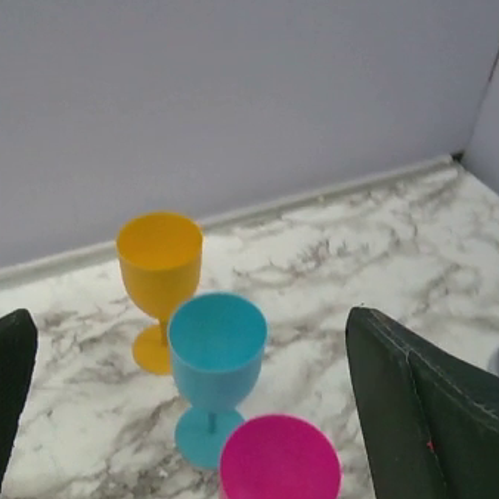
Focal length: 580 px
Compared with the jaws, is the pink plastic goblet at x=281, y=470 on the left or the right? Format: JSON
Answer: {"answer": "right"}
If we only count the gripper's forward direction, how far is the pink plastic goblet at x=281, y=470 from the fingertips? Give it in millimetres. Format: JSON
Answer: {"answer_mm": 71}
